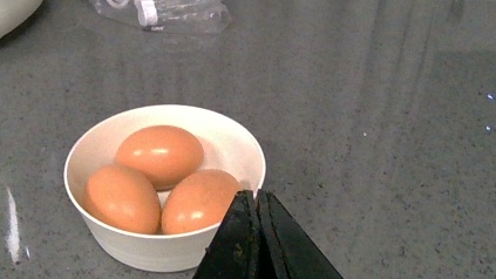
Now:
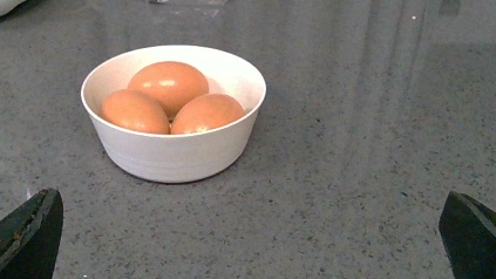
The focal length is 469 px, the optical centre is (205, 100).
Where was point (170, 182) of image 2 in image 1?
[161, 272]
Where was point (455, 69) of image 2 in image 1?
[465, 118]
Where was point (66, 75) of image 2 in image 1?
[52, 125]
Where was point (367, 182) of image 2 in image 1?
[373, 269]
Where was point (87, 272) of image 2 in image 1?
out of view
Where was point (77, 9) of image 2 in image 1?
[67, 38]
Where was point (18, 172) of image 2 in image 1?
out of view
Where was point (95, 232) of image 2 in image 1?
out of view
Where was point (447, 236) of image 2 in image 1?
on the gripper
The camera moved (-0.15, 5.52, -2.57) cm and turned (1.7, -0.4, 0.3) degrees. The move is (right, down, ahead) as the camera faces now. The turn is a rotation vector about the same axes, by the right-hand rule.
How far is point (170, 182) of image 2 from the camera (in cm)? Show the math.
In image 1: (161, 272)
Lens distortion: small
Without the rotation = (161, 272) rotated by (-1.7, 0.4, -0.3) degrees = (165, 288)
Shift in y = 288 - 182 = 106 px
Pixels from centre = 288 - 100 = 188 px
Depth = (focal length * move down - pixels from centre * move ahead) / shift = (469 * 5.52 - 188 * (-2.57)) / 106 = (2588.88 - (-483.16)) / 106 = 3072.04 / 106 = 29.0 cm
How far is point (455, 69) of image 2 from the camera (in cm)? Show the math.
In image 1: (465, 118)
Lens distortion: small
Without the rotation = (465, 118) rotated by (-1.7, 0.4, -0.3) degrees = (470, 131)
Shift in y = 131 - 69 = 62 px
Pixels from centre = 131 - 100 = 31 px
Depth = (focal length * move down - pixels from centre * move ahead) / shift = (469 * 5.52 - 31 * (-2.57)) / 62 = (2588.88 - (-79.67)) / 62 = 2668.55 / 62 = 43.0 cm
